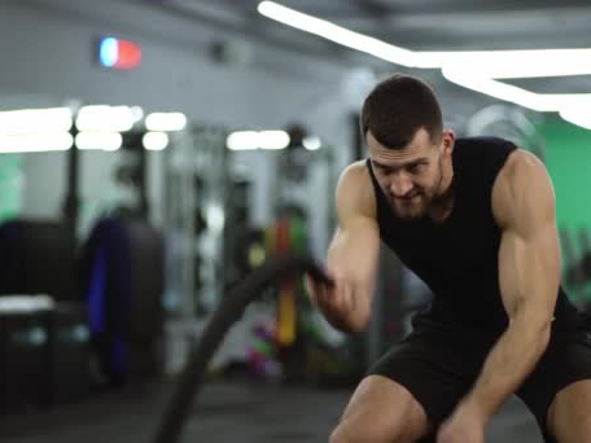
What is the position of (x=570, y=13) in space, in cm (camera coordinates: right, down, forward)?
(183, -138, 812)

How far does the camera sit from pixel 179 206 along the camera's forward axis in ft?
27.2

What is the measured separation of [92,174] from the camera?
8.41 metres

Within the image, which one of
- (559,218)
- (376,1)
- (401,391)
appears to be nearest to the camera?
(401,391)

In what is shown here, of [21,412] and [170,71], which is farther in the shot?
[170,71]

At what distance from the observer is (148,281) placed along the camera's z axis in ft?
23.2

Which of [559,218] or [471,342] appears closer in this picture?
[471,342]

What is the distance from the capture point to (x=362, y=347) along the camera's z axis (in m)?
7.59

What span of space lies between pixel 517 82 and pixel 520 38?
7.01 ft

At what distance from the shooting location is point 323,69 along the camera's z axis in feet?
33.9

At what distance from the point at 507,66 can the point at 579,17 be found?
99 centimetres

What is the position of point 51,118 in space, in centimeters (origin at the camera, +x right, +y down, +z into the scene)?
(-143, -60, 713)

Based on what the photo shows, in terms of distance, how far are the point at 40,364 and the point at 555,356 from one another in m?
4.30

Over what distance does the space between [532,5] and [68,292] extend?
11.6ft

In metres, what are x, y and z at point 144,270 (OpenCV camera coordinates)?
(-0.87, 0.28, 7.03)

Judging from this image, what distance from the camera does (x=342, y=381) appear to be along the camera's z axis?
7.57 m

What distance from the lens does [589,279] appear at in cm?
804

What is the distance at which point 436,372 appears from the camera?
245 cm

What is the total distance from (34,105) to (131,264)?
3.45 ft

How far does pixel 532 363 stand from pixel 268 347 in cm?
607

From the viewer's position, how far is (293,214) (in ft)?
28.8

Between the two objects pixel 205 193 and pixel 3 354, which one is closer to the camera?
pixel 3 354

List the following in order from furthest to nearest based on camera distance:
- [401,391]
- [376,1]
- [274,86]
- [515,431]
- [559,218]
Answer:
[559,218], [274,86], [376,1], [515,431], [401,391]
